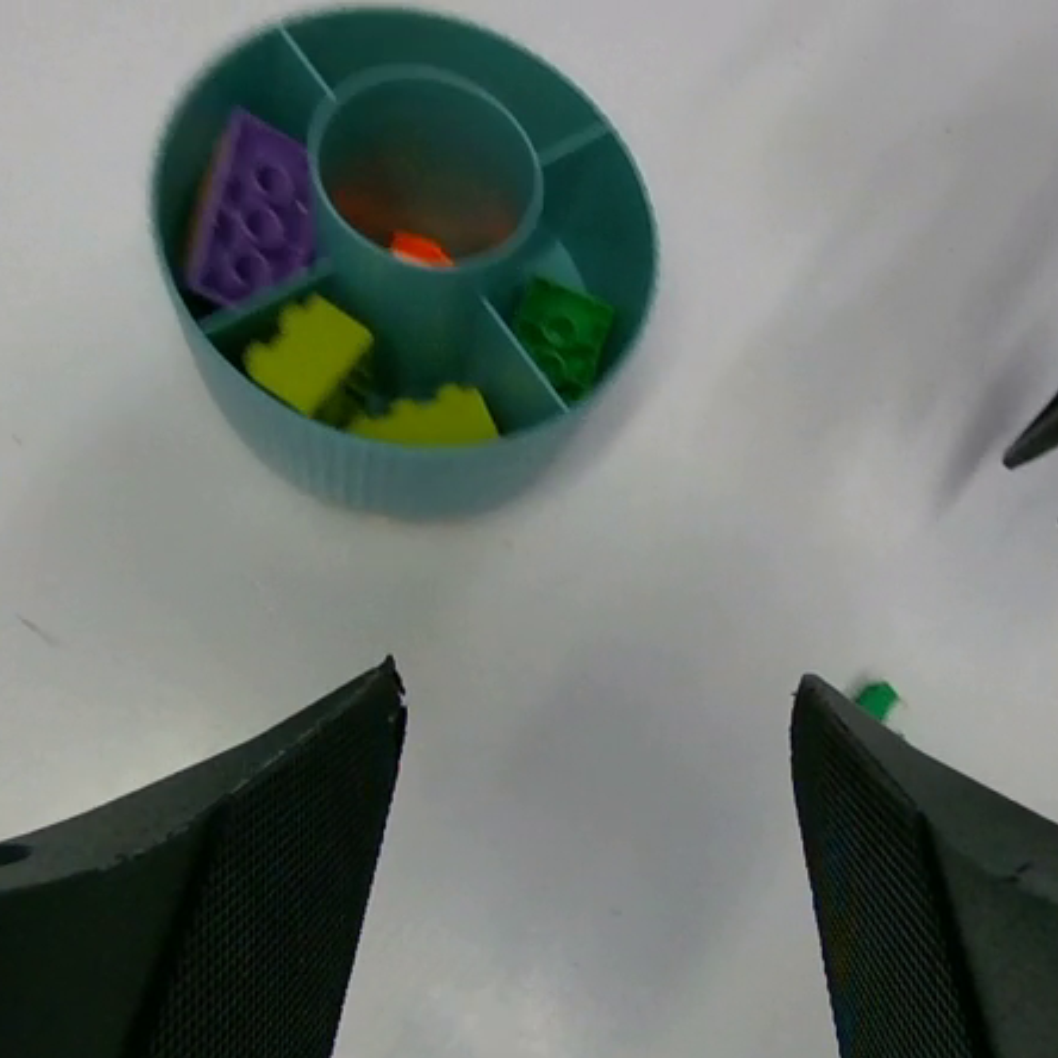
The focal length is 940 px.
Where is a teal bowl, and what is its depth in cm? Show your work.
Position in the image: (458, 137)
Edge pixels: (179, 101), (596, 399)
Size in pixels = √((596 − 179)² + (399 − 101)²) = 513 px
True size ≈ 15.3 cm
Distance from the camera = focal length × true size / size in pixels = 940 × 15.3 / 513 = 28.0 cm
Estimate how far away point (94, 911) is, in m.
0.065
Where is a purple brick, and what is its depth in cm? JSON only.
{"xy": [253, 227], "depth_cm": 28.9}
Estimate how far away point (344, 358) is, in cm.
26.3
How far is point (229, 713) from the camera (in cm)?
31.8
